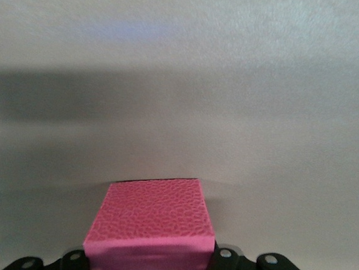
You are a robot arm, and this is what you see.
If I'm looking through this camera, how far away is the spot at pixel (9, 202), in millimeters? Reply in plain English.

The range from the camera to the spot at pixel (9, 202) is 167 millimeters.

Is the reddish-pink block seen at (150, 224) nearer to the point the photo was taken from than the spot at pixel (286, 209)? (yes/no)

yes

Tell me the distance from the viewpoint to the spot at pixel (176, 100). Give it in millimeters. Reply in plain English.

The spot at pixel (176, 100) appears at a camera distance of 149 millimeters.

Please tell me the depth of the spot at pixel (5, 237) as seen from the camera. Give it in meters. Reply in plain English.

In camera coordinates, the spot at pixel (5, 237) has a depth of 0.176 meters.

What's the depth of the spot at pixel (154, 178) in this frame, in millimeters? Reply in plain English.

The z-distance from the camera to the spot at pixel (154, 178) is 165 millimeters.

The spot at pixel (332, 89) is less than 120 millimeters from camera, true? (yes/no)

no

